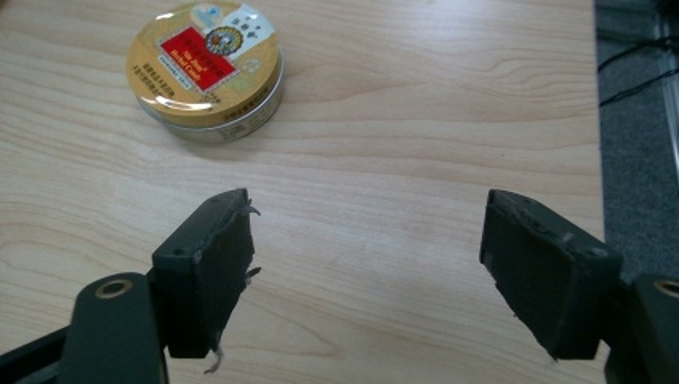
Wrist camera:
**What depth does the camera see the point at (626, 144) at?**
About 0.870 metres

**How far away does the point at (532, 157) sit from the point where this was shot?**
About 0.162 metres

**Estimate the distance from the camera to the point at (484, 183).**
About 0.157 metres

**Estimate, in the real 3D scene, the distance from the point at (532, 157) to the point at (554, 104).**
About 0.035 metres

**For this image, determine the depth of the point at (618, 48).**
About 0.977 metres

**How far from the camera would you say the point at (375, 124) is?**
About 0.170 metres

